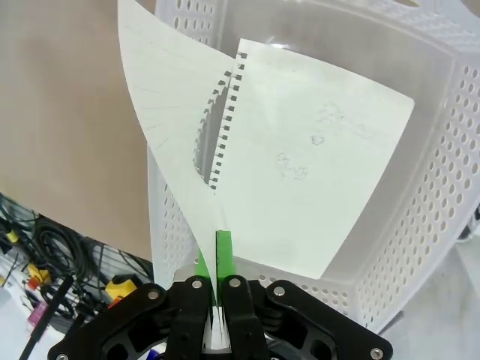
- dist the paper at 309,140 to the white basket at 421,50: 116 millimetres
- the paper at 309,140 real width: 139 millimetres
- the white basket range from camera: 151 millimetres
